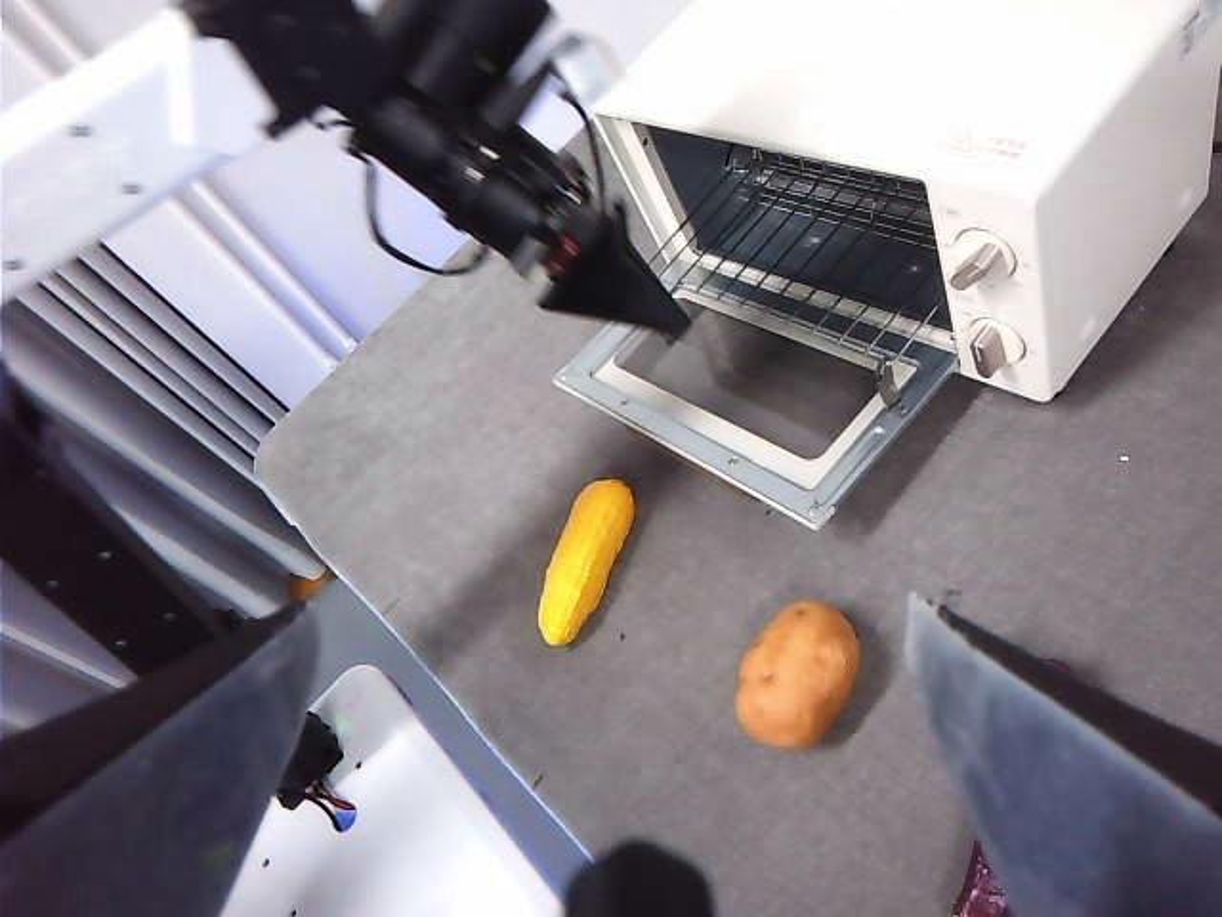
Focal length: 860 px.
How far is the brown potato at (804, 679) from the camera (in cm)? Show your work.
Physical size ≈ 6.2 cm
Edges: (753, 645), (843, 705)
Size in pixels = √((843 − 753)² + (705 − 645)²) = 108 px
Depth = focal length × physical size ÷ size in pixels = 860 × 6.2 ÷ 108 = 49.4 cm
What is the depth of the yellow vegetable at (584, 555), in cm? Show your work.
Physical size ≈ 13.4 cm
Edges: (548, 643), (616, 479)
Size in pixels = √((616 − 548)² + (643 − 479)²) = 178 px
Depth = focal length × physical size ÷ size in pixels = 860 × 13.4 ÷ 178 = 64.7 cm
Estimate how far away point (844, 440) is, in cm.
59.2
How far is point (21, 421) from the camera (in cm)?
41.6
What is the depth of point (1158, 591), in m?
0.50
